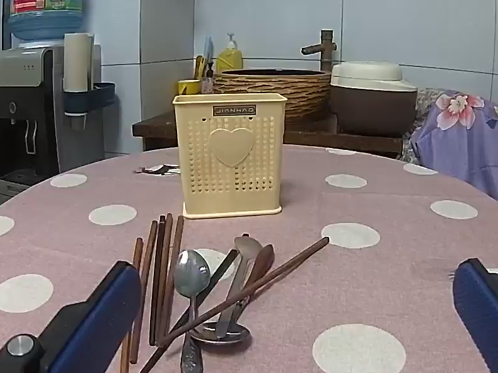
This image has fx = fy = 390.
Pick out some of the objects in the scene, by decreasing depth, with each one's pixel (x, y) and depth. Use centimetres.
brown wicker basket: [307, 92], 109.2 cm
white and brown container: [367, 98], 95.5 cm
cream plastic basket: [230, 145], 48.3 cm
metal spoon: [249, 248], 40.6 cm

